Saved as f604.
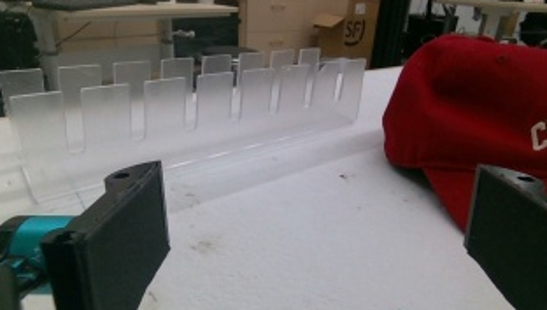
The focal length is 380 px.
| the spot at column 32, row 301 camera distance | 0.167 m |
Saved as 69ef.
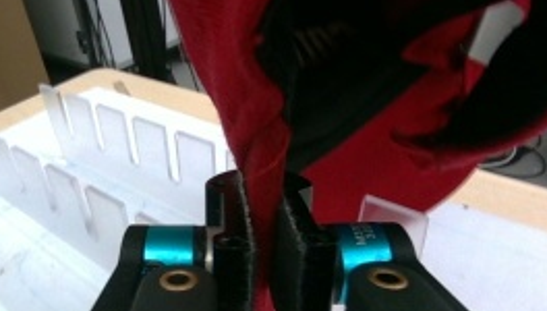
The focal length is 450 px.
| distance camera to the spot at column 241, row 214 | 0.094 m |
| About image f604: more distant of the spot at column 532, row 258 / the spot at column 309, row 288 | the spot at column 309, row 288 |
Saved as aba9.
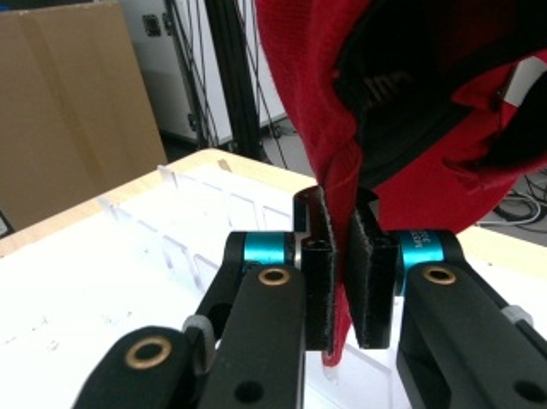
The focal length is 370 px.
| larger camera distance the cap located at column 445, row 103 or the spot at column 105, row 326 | the spot at column 105, row 326 |
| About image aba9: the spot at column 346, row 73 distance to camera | 0.078 m |
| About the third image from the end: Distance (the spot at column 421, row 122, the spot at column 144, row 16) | 1.381 m |
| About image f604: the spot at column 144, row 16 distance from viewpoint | 1.432 m |
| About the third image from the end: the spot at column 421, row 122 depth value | 0.283 m |
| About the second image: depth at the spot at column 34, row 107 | 0.495 m |
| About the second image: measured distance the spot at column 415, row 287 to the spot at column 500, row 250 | 0.220 m |
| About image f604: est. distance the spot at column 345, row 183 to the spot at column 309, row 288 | 0.115 m |
